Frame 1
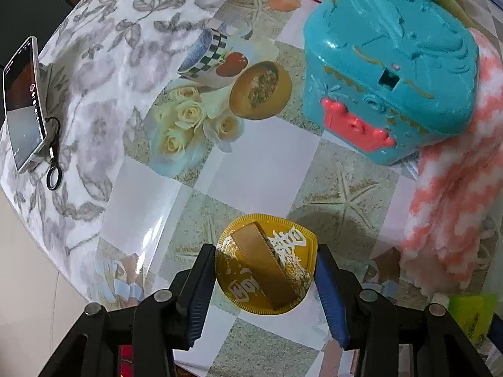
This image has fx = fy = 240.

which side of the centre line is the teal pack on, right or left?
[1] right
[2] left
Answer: 1
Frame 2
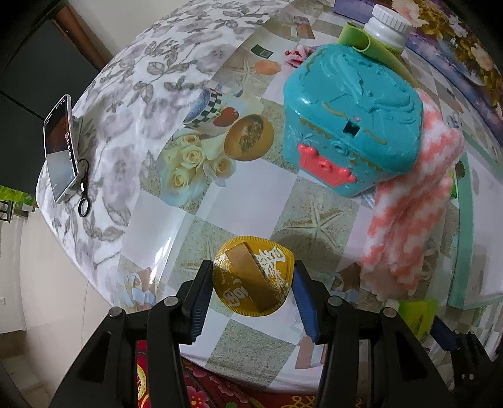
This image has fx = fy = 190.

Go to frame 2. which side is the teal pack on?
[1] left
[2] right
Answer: 2
